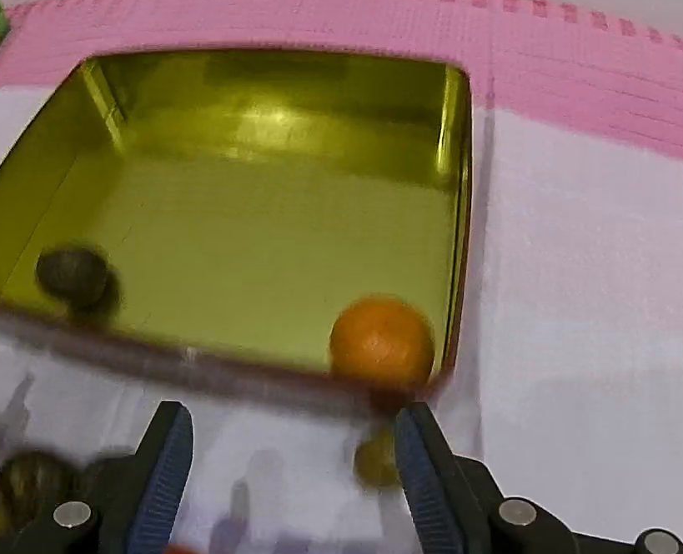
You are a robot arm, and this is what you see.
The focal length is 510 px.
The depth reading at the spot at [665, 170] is 10.7 inches.
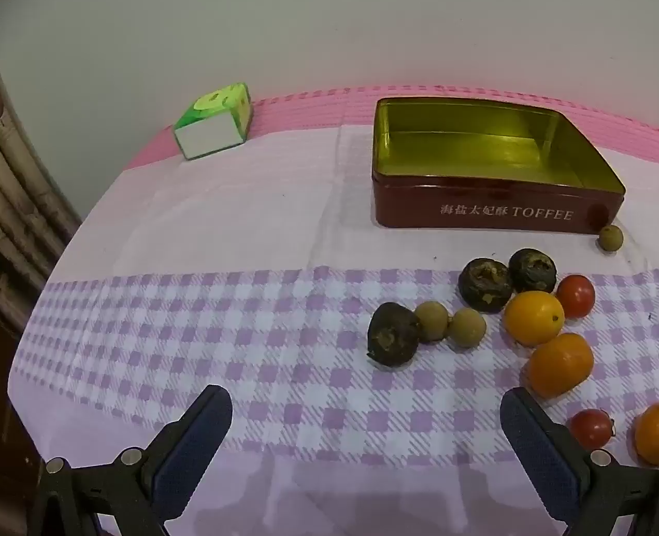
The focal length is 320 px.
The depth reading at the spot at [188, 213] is 13.3 inches.
